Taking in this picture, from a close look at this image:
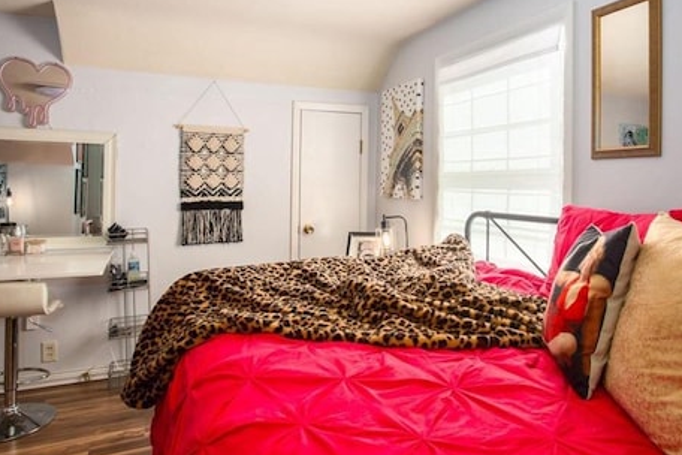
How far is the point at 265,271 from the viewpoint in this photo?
2.11 meters

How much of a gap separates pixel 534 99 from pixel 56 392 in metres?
3.38

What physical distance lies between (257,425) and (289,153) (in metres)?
3.01

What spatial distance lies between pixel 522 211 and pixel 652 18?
1107mm

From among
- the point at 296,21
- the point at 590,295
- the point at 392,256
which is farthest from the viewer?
the point at 296,21

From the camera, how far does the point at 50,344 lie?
3292 mm

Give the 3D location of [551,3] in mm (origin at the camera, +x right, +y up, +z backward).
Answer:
(1032, 1097, -2151)

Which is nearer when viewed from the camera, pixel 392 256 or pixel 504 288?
pixel 504 288

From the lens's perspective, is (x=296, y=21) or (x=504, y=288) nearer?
(x=504, y=288)

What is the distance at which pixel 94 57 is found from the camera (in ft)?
10.4

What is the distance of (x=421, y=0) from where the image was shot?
8.65 ft

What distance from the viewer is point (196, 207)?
140 inches

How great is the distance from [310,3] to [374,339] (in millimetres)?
2161

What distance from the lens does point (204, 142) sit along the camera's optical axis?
3.52m

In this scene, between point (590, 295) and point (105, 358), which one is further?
point (105, 358)

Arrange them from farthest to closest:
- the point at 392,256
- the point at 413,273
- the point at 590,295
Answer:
1. the point at 392,256
2. the point at 413,273
3. the point at 590,295

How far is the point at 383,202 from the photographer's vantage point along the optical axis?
3895 millimetres

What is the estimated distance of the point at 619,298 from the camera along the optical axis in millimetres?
1040

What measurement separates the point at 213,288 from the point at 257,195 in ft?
6.24

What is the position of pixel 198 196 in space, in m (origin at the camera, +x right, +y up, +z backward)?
(-1.05, 0.24, -3.55)

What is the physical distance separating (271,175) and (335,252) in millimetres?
829

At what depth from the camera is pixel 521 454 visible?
86 cm

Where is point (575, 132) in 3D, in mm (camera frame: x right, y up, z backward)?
(1098, 445, -2090)
